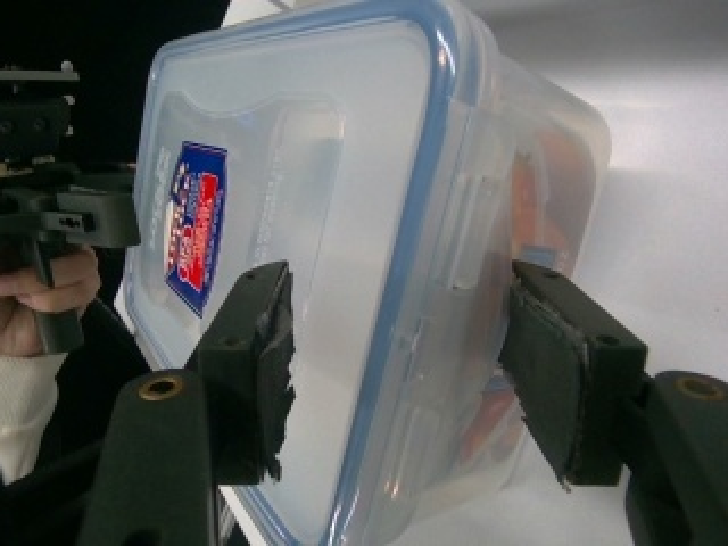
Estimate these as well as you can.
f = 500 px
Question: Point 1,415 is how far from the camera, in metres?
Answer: About 0.315 metres.

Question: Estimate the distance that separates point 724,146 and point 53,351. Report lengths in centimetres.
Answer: Roughly 34.1 centimetres in a straight line.

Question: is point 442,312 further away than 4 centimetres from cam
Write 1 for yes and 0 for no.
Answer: 1

